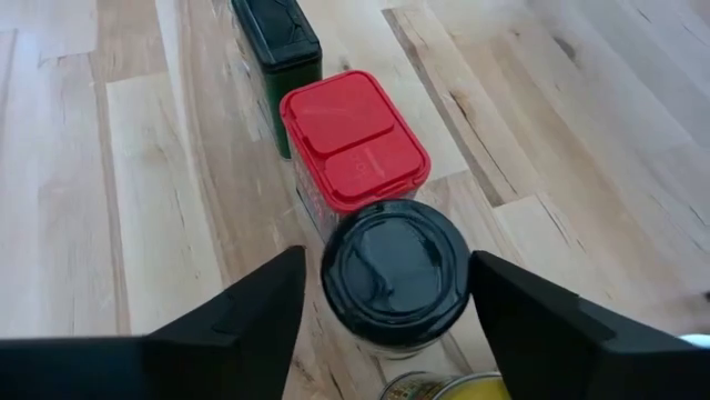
sideways and up-down TCP shift to the black-lidded jar:
Right 0.0 inches / up 0.2 inches.
fingertip centering move for the red-topped tin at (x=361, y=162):
Left 0.3 inches / up 0.8 inches.
the red-topped tin distance to camera:
5.8 inches.
